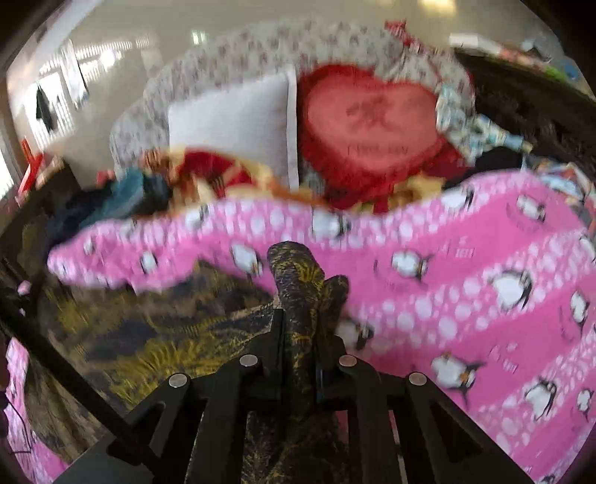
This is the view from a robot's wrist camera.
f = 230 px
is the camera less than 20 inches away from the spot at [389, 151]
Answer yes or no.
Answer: Yes
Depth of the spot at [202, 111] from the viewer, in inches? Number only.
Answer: 19.1
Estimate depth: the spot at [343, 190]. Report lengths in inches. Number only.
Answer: 19.2
